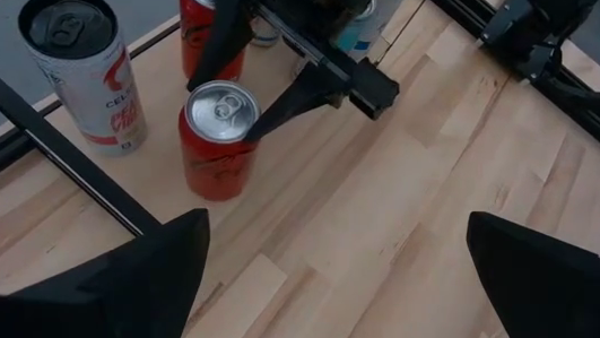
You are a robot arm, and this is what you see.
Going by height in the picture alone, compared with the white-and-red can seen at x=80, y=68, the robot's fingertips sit lower.
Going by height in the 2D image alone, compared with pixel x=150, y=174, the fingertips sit lower.
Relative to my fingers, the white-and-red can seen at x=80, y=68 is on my left.
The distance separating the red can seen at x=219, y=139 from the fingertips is 17.9 centimeters.
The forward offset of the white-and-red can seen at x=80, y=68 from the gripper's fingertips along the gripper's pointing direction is 14.5 centimeters.
